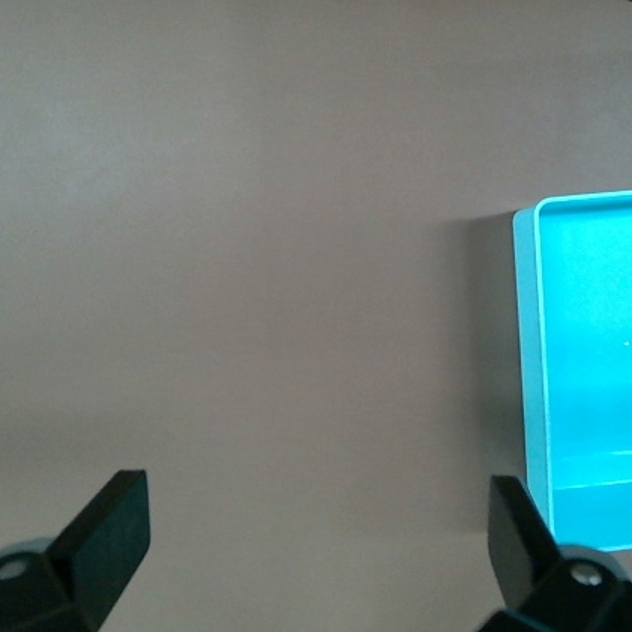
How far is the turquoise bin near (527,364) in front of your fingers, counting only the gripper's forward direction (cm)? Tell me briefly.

Looks like 39cm.

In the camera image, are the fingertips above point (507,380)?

No.

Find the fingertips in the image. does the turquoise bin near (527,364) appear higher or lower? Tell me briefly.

In the image, the turquoise bin near (527,364) appears higher than the fingertips.

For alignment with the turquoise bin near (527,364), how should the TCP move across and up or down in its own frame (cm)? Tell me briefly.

Go 17cm right and 7cm down.

